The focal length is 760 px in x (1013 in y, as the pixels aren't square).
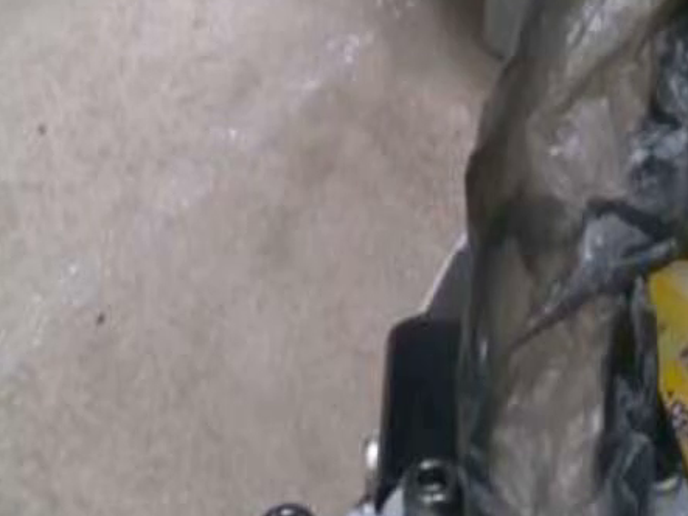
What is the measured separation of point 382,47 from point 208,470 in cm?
36.7

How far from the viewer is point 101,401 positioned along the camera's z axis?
53.4 cm

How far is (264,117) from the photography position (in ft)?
2.25

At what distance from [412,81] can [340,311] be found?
21.5 centimetres

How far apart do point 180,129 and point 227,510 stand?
0.934ft

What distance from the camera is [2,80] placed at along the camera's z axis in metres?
0.71

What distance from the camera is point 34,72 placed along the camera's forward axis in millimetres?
720

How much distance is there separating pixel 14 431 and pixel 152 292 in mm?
116

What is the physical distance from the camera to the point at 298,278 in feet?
1.93

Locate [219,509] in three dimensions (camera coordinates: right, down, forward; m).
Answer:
(-0.077, 0.119, 0.490)

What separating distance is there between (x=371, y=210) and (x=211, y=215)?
127 mm

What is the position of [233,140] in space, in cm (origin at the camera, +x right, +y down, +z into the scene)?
(-9.3, -7.5, 67.1)

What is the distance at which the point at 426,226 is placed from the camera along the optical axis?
0.61 m

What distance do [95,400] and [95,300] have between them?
0.07 metres

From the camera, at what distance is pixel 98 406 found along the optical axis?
53.2 centimetres

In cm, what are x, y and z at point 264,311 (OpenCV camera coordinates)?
(-5.7, 3.0, 57.3)

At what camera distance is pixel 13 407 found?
53.2 cm

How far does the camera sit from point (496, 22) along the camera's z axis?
0.70 meters
